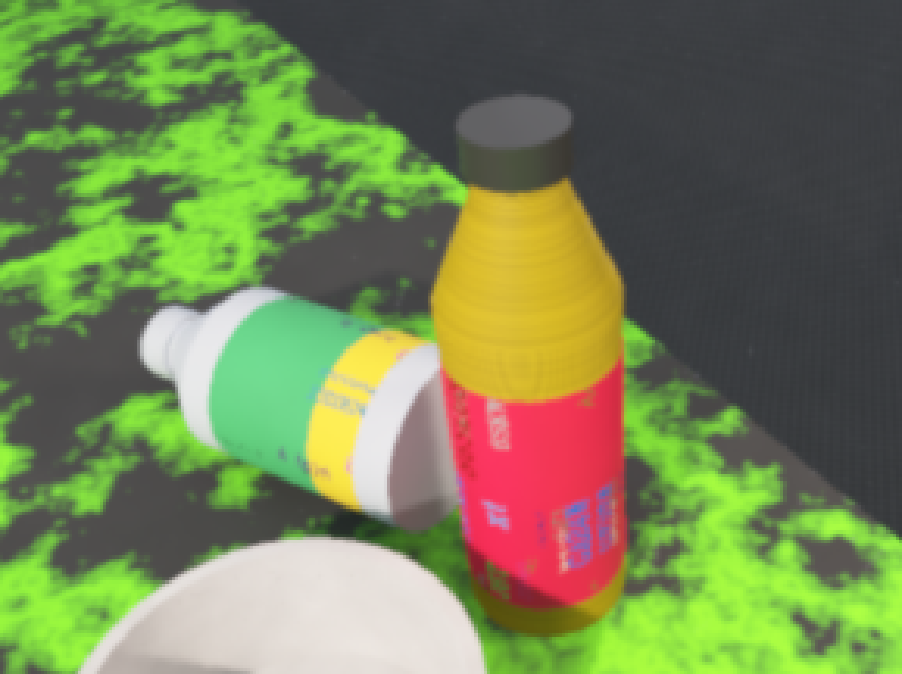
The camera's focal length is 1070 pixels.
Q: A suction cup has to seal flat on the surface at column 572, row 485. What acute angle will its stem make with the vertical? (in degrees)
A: 90°
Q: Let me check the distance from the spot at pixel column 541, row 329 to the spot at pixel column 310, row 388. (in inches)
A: 5 inches
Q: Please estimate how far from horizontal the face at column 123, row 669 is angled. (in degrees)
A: 88°
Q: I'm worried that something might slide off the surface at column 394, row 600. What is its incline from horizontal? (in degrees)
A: 89°
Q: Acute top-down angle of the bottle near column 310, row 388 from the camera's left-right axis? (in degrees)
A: 34°
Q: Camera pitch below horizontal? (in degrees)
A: 37°
